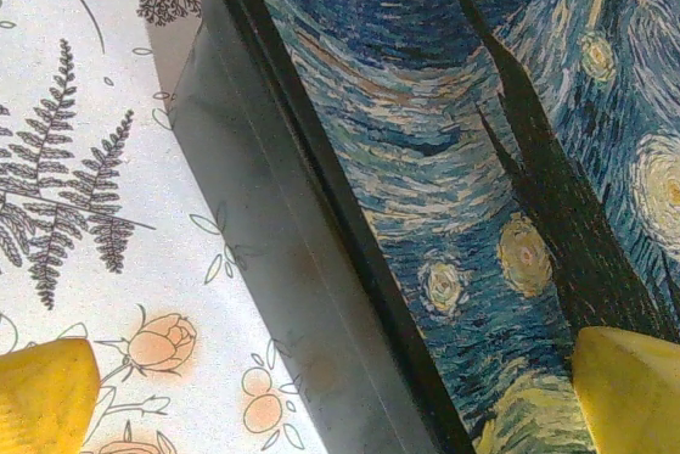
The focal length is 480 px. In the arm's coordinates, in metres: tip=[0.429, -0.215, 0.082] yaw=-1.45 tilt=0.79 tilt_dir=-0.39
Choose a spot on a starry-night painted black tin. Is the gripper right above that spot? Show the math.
Starry-night painted black tin: at (453, 136)
Going straight down, the gripper lands at: (332, 358)
Offset right in the image ≈ 0.015 m
Offset up in the image ≈ 0.041 m
Image right, in the arm's axes = (cos(yaw), sin(yaw)) = (cos(-1.45), sin(-1.45)) = (0.121, -0.993)
Image up, in the arm's axes = (-sin(yaw), cos(yaw)) = (0.993, 0.121)
Move = offset right · image right + offset up · image up = 0.015 · (0.121, -0.993) + 0.041 · (0.993, 0.121) = (0.043, -0.010) m
Target = tip + move = (0.429, -0.215) + (0.043, -0.010) = (0.472, -0.225) m
Length of the move = √(0.043² + (-0.010)²) = 0.044 m
Lined up (within 0.02 m)? 0.044 ≥ 0.02, so no
